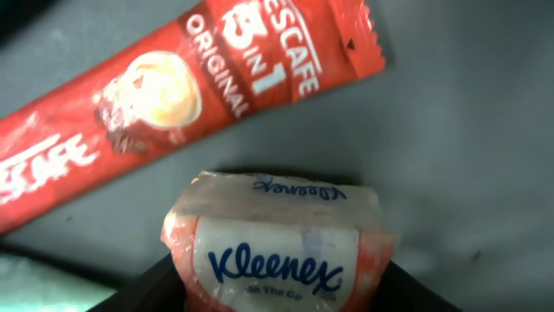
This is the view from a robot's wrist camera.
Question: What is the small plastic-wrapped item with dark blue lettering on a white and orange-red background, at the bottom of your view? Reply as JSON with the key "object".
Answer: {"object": "tissue pack"}

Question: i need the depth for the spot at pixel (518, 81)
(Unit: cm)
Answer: 7.6 cm

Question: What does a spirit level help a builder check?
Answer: Whether a surface is level or plumb

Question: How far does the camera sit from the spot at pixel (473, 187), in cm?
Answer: 8.9 cm

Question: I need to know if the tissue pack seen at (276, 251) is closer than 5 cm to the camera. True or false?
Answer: false

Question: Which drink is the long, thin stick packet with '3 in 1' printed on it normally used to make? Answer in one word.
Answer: Coffee

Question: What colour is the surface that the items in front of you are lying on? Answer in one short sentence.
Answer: The surface is grey.

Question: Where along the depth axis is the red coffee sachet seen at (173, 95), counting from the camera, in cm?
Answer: 6.7 cm

